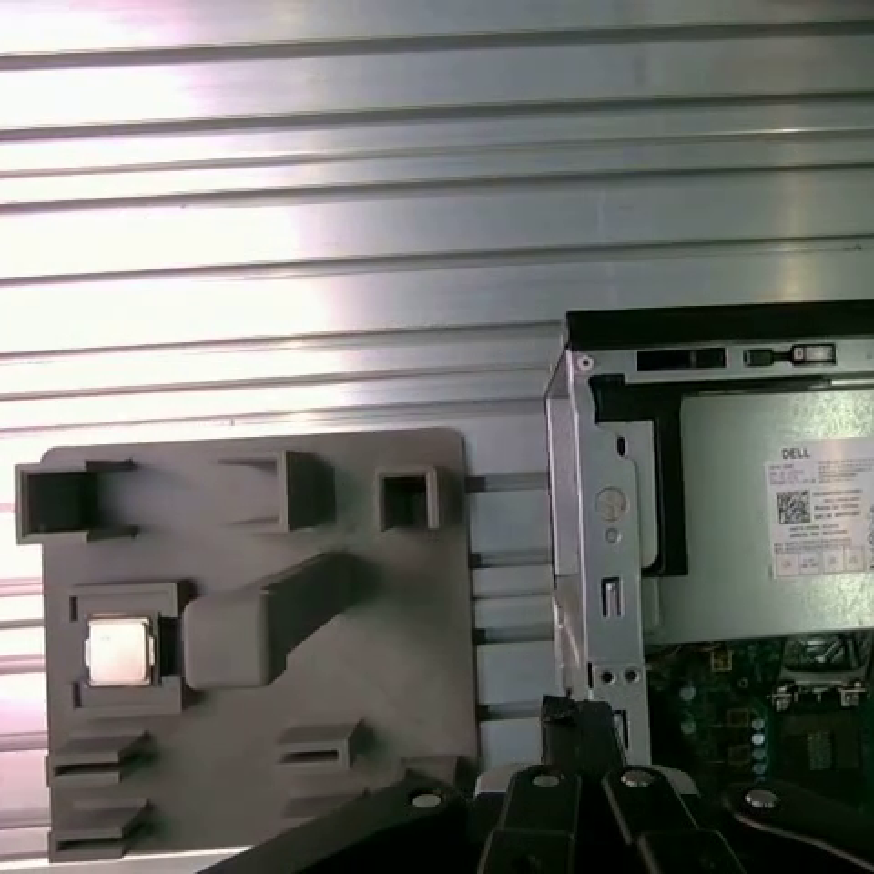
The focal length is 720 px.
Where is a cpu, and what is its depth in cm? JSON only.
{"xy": [121, 649], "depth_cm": 35.4}
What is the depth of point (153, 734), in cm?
36.6
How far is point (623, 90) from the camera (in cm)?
39.1
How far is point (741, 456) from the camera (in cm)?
22.4
